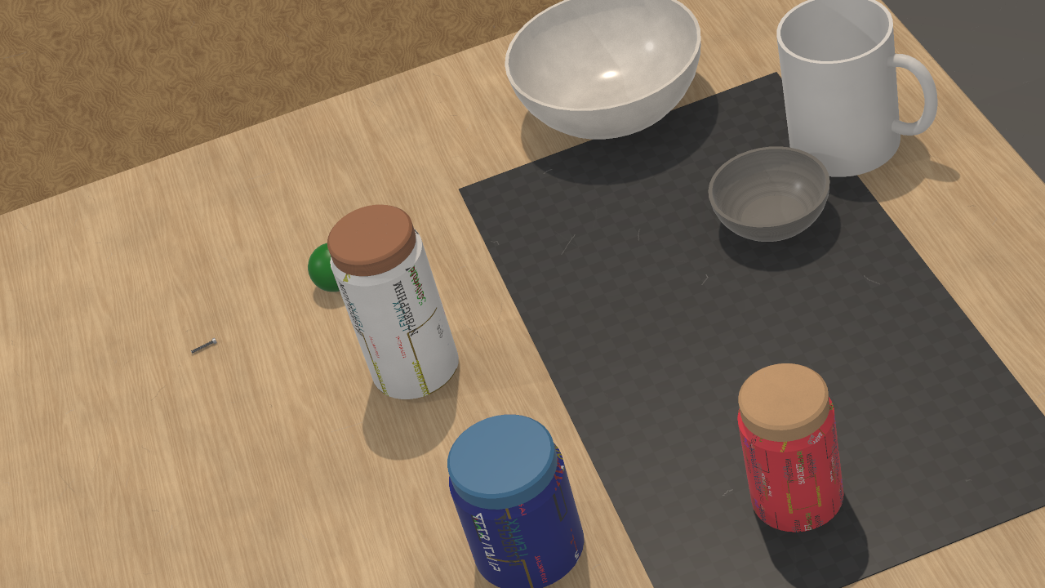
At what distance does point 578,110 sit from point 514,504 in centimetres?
42.1

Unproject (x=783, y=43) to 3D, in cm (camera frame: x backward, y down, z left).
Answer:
(-137.2, -19.1, -19.9)

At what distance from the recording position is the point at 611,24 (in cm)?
156.5

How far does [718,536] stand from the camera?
1.193 m

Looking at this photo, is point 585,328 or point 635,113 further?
point 635,113

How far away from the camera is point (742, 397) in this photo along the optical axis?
3.716 ft

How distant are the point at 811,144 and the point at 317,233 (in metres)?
0.414

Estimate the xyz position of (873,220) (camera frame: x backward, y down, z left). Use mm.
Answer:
(-1379, -57, -270)

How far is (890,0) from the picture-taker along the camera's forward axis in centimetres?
302.2

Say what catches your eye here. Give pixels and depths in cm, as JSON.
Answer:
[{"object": "mug", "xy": [849, 91], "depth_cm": 136.1}]

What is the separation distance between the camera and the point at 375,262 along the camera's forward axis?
1241 mm

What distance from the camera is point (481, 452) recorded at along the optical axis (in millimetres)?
1151

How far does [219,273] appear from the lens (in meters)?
1.487

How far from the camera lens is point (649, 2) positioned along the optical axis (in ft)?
5.063

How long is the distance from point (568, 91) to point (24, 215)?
1.627ft

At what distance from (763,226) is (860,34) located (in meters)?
0.193

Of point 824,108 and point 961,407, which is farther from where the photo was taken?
point 824,108

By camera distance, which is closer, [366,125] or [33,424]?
[33,424]
